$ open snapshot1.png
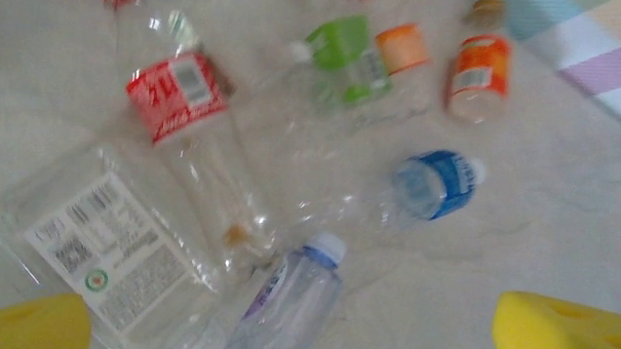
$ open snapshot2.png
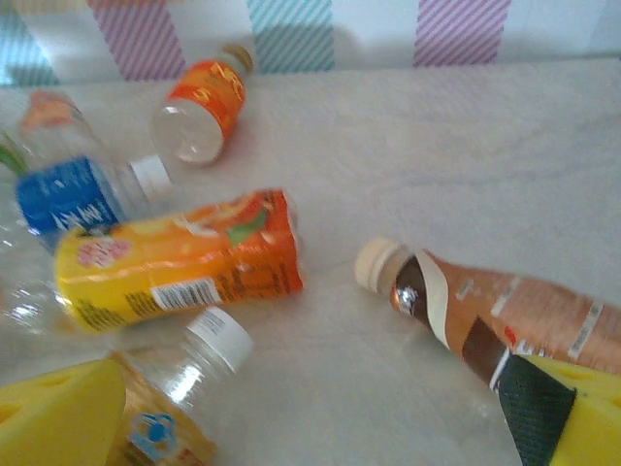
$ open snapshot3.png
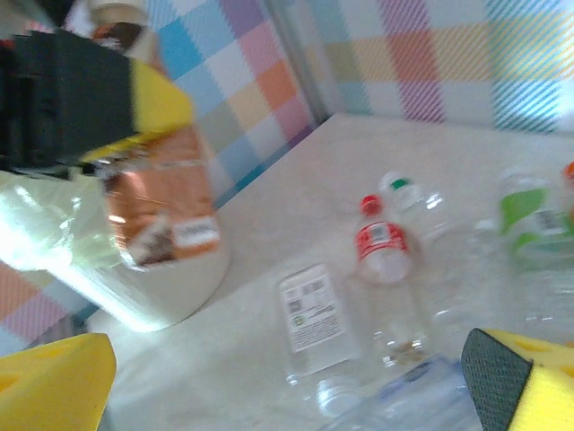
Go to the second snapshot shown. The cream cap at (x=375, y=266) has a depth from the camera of 21.2 cm.
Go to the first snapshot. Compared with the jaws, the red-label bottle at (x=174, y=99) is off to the left.
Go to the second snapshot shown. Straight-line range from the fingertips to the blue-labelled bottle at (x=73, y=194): 21.4 cm.
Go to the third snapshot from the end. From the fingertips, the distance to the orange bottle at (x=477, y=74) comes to 41.5 cm.
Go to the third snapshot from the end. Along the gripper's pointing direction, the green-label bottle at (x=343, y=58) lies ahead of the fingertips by 28.3 cm.
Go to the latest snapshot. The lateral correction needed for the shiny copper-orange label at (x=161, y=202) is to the left.
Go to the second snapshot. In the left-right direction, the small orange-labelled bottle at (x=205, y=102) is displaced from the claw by 8.1 cm left.
